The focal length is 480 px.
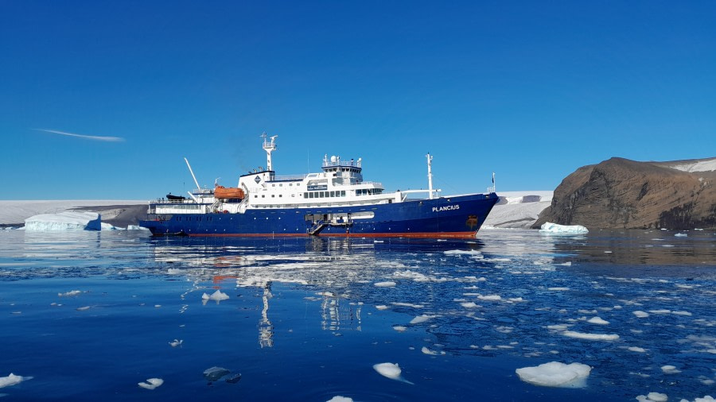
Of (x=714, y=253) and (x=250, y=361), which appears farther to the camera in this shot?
(x=714, y=253)

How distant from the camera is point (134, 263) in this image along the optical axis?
21906 millimetres

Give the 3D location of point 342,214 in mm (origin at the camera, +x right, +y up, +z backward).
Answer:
(-1720, -1456, -53656)

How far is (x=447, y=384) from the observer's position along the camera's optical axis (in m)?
5.38

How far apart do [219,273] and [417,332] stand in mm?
10791

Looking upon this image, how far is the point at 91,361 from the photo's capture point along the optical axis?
6.21 metres

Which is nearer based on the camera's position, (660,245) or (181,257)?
(181,257)

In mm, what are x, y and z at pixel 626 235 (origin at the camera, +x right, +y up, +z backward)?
(34245, -4414, -61719)

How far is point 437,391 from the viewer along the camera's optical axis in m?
5.16

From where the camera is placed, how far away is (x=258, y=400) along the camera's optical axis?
4844 millimetres

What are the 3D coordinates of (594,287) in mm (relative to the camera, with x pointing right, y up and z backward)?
(6435, -2368, -13156)

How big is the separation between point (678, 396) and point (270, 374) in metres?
4.37

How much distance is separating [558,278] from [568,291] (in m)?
2.89

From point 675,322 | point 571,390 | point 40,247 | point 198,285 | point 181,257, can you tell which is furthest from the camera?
point 40,247

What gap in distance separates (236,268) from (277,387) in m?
14.3

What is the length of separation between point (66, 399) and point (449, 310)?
6.94m

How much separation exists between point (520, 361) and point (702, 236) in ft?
206

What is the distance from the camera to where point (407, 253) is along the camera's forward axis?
27031 mm

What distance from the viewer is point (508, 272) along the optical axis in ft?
56.6

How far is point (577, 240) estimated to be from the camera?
4706cm

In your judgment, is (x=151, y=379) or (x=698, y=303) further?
(x=698, y=303)

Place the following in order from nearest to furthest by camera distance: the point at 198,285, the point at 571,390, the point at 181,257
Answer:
the point at 571,390, the point at 198,285, the point at 181,257

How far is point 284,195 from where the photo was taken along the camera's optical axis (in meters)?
58.6
